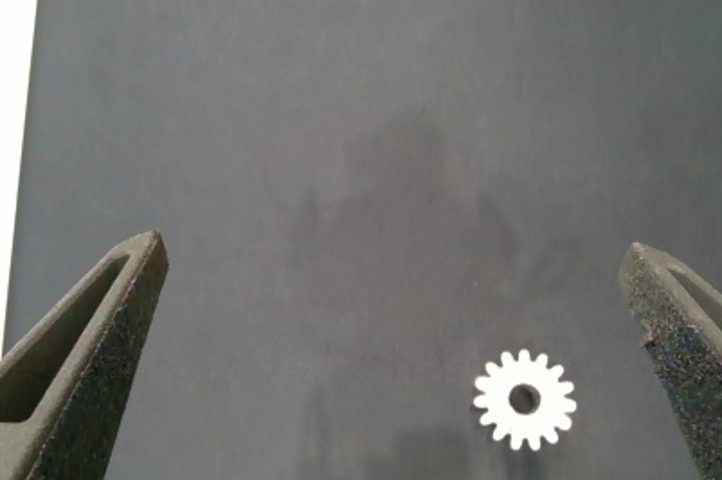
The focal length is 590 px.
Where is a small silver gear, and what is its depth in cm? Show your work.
Location: (528, 403)
Opposite edges: (486, 367), (557, 428)
Span in the image = √((557 − 486)² + (428 − 367)²) = 94 px
Real span ≈ 4.6 cm
Depth = focal length × real span ÷ span in the image = 590 × 4.6 ÷ 94 = 28.9 cm
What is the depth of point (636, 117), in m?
0.363
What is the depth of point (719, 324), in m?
0.104
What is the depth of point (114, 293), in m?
0.102
